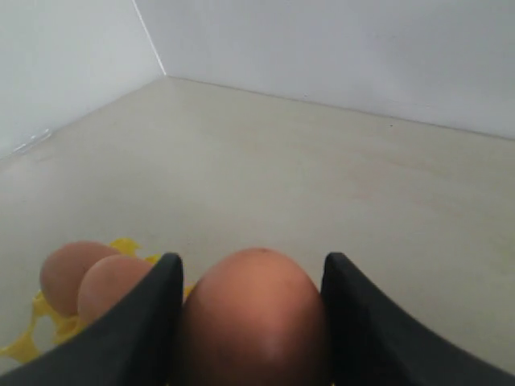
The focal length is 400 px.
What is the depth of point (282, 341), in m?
0.088
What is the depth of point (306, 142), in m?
0.387
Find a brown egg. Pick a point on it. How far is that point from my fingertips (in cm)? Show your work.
Where the fingertips would meet: at (254, 280), depth ~ 12.0 cm
Brown egg: at (253, 326), depth ~ 8.7 cm
Ahead = object depth - fingertip depth = 8.7 - 12.0 = -3.3 cm
Right of the fingertips ~ 0.0 cm
Down from the fingertips ~ 0.1 cm
Straight-line distance = sqrt(ahead**2 + right**2 + down**2) = sqrt((-3.3)**2 + 0.0**2 + 0.1**2) = 3.3 cm
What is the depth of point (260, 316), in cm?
8.9
